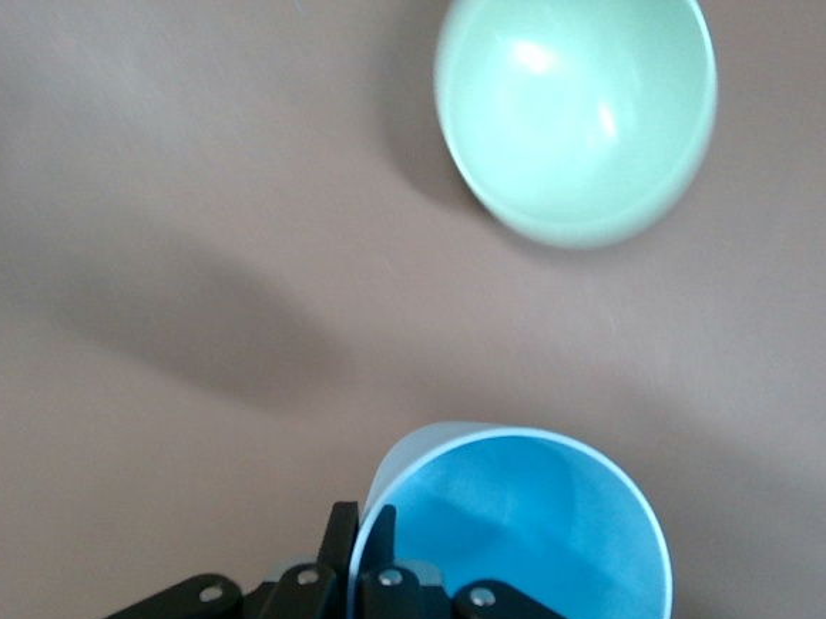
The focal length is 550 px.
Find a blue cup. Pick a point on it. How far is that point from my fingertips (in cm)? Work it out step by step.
Where the fingertips would meet: pixel (362, 556), depth: about 16.4 cm
Blue cup: pixel (527, 508), depth: about 18.9 cm
Ahead = object depth - fingertip depth = 18.9 - 16.4 = 2.5 cm
Right of the fingertips: about 5.5 cm
Down from the fingertips: about -0.7 cm
Total distance = sqrt(ahead^2 + right^2 + down^2) = sqrt(2.5^2 + 5.5^2 + (-0.7)^2) = 6.1 cm
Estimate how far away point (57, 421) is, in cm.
31.8
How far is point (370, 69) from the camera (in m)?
0.30
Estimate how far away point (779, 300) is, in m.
0.35
